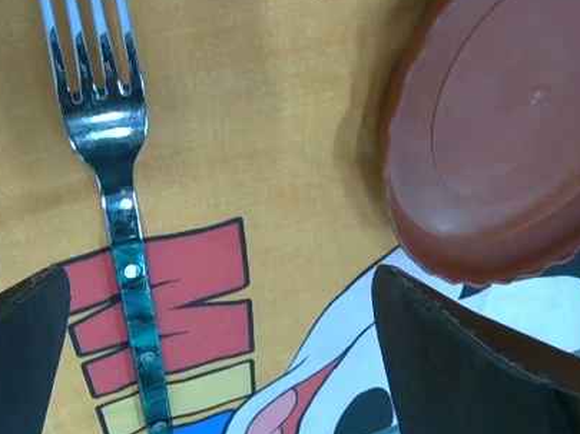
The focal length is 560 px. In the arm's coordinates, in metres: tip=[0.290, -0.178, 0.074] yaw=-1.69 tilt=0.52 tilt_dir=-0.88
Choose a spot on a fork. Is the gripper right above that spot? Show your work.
Fork: pixel (115, 196)
Going straight down, the gripper lands at: (160, 193)
Error right in the image ≈ -0.017 m
Error up in the image ≈ 0.004 m
Image right, in the arm's axes = (cos(yaw), sin(yaw)) = (cos(-1.69), sin(-1.69)) = (-0.119, -0.993)
Image up, in the arm's axes = (-sin(yaw), cos(yaw)) = (0.993, -0.119)
Move = error right × image right + error up × image up = -0.017 × (-0.119, -0.993) + 0.004 × (0.993, -0.119) = (0.006, 0.016) m
New position = tip + move = (0.290, -0.178) + (0.006, 0.016) = (0.296, -0.162) m
Length of the move = √(0.006² + 0.016²) = 0.017 m
Lined up (within 0.02 m)? 0.017 < 0.02, so yes
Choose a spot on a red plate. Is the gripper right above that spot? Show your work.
Red plate: pixel (530, 103)
Going straight down, the gripper lands at: (160, 193)
Error right in the image ≈ 0.163 m
Error up in the image ≈ 0.012 m
Image right, in the arm's axes = (cos(yaw), sin(yaw)) = (cos(-1.69), sin(-1.69)) = (-0.119, -0.993)
Image up, in the arm's axes = (-sin(yaw), cos(yaw)) = (0.993, -0.119)
Move = error right × image right + error up × image up = 0.163 × (-0.119, -0.993) + 0.012 × (0.993, -0.119) = (-0.007, -0.163) m
New position = tip + move = (0.290, -0.178) + (-0.007, -0.163) = (0.283, -0.341) m
Length of the move = √((-0.007)² + (-0.163)²) = 0.163 m
Lined up (within 0.02 m)? 0.163 ≥ 0.02, so no
